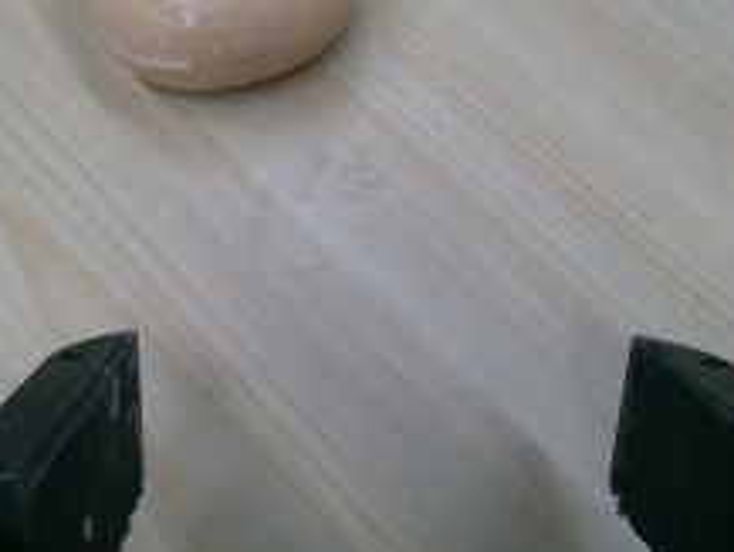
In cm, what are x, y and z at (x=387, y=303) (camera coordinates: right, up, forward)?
(0.3, -0.5, 13.1)

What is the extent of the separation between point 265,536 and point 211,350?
0.106 feet

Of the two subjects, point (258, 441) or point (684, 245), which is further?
point (684, 245)

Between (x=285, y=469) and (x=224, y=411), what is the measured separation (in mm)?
14

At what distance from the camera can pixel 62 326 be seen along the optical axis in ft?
0.41

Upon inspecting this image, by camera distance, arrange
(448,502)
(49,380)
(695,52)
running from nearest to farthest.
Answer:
(49,380), (448,502), (695,52)

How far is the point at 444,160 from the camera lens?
14.4cm

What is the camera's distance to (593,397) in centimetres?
12.8

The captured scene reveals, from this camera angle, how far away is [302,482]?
0.384 ft

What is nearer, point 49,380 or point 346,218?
point 49,380

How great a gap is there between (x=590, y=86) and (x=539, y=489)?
0.08 m

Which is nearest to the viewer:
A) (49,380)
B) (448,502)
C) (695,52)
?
(49,380)

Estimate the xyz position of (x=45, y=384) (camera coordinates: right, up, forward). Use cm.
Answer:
(-3.5, -1.2, 7.6)

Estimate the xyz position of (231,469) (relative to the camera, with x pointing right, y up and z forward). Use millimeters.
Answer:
(-22, -31, 117)

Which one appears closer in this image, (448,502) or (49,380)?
(49,380)

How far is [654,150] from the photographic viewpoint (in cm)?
14.9

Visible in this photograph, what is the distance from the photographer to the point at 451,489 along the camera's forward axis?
0.390 feet

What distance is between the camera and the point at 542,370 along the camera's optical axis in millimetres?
129

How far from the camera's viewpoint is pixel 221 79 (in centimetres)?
13.7

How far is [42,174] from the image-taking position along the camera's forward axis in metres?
0.14

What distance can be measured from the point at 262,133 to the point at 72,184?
0.04m

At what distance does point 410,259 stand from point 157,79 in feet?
0.19
